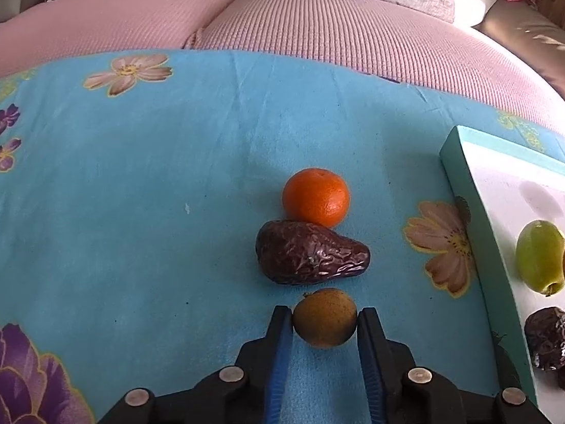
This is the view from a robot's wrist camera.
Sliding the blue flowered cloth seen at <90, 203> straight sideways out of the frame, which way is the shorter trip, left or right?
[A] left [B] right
A
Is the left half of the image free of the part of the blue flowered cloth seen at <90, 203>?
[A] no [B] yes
A
